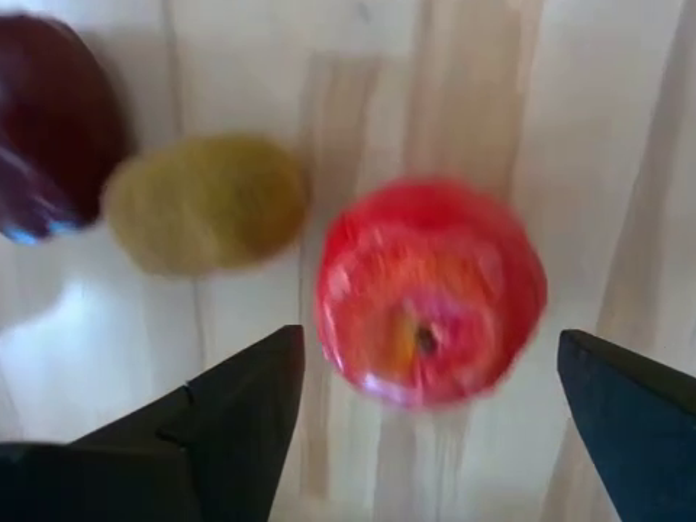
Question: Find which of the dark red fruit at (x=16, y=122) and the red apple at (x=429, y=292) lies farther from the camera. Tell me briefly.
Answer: The dark red fruit, I'd say.

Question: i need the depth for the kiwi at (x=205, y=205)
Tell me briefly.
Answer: 6 inches.

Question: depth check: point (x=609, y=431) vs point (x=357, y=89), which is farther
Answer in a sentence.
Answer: It's point (x=357, y=89).

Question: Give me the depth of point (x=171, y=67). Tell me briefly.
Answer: About 8 inches from the camera.

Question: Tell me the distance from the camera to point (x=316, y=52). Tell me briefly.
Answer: Close to 7 inches.

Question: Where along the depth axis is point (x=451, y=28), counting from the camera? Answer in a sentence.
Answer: Its depth is about 6 inches.

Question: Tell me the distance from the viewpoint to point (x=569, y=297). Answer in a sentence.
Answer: Its depth is about 7 inches.

